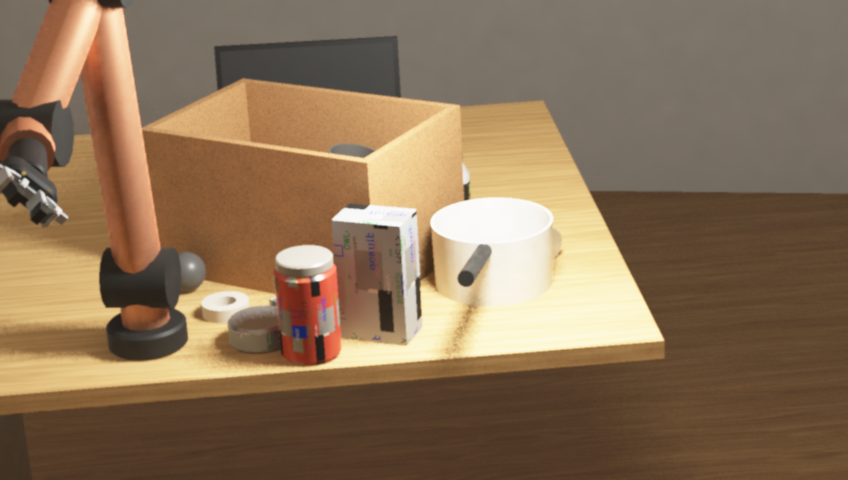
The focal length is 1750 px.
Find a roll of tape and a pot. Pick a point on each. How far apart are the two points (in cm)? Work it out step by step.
Roll of tape: at (223, 306), depth ~ 239.6 cm
Pot: at (499, 262), depth ~ 237.2 cm
Offset in the image plane ~ 38.2 cm
Depth offset = 239.6 - 237.2 = 2.4 cm
Straight-line distance = sqrt(offset in the image plane**2 + depth offset**2) = sqrt(38.2**2 + 2.4**2) = 38.3 cm
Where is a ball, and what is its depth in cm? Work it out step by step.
Location: (191, 271)
Opposite edges: (191, 253), (193, 289)
Size in pixels = sqrt((193 - 191)**2 + (289 - 253)**2) = 36 px
Physical size ~ 5.2 cm
Depth = focal length * physical size / size in pixels = 1750 * 5.2 / 36 = 252.8 cm
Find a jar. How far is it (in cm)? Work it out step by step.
Location: (307, 305)
Opposite edges: (303, 246), (311, 364)
Size in pixels = sqrt((311 - 303)**2 + (364 - 246)**2) = 118 px
Physical size ~ 15.2 cm
Depth = focal length * physical size / size in pixels = 1750 * 15.2 / 118 = 225.4 cm
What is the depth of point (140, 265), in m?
2.259
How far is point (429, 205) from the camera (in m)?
2.482
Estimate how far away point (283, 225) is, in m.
2.421
